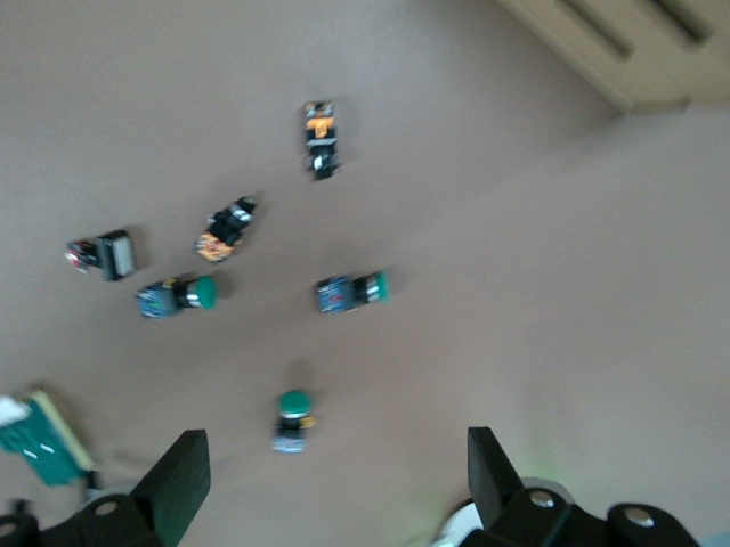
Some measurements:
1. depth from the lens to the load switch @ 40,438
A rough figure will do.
522mm
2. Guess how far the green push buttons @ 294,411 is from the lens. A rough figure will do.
545mm
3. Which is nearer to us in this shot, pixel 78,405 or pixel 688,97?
Pixel 688,97
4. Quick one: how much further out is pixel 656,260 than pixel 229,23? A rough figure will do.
127mm
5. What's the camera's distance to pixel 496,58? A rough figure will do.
457mm
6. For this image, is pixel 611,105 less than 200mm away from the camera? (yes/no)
No
